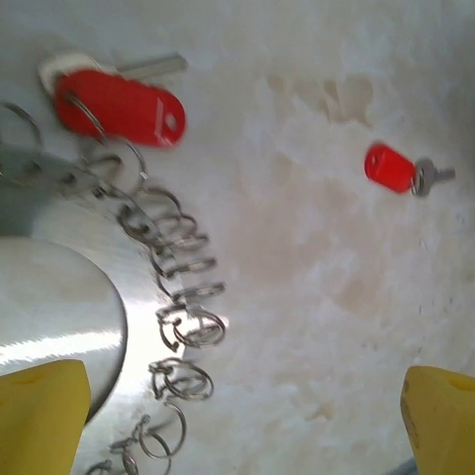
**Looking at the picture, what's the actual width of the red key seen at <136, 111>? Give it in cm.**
Roughly 1.9 centimeters.

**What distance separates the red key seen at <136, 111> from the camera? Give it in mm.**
Roughly 138 millimeters.

